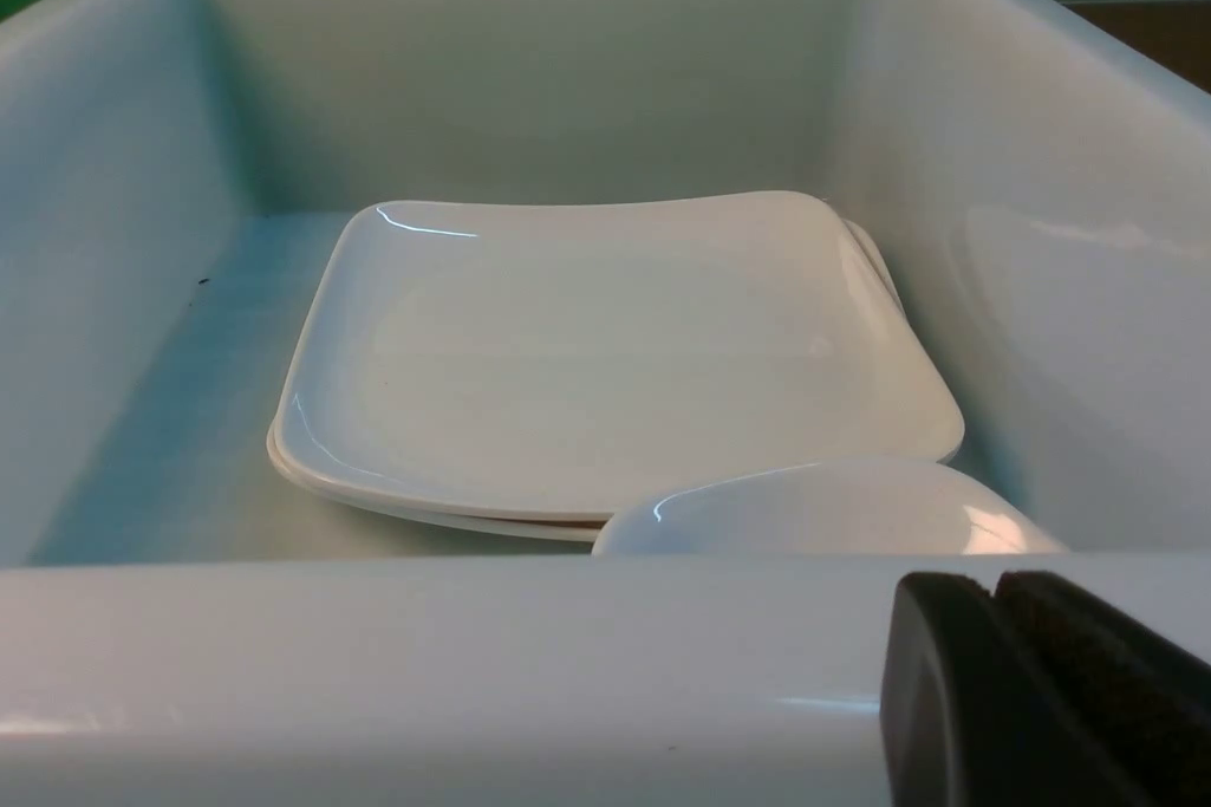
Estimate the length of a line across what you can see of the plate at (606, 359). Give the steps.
True size ≈ 25.2 cm
Edge pixels: (287, 376), (930, 359)
Size in the image = sqrt((930 - 287)^2 + (376 - 359)^2) = 643 px
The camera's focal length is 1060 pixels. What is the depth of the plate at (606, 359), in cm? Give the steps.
Depth = focal length * true size / size in the image = 1060 * 25.2 / 643 = 41.5 cm
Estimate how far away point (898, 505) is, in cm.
31.8
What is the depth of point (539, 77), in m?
0.549
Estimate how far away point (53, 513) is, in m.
0.391
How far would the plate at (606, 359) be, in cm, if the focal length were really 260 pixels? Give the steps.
Depth = focal length * true size / size in the image = 260 * 25.2 / 643 = 10.2 cm
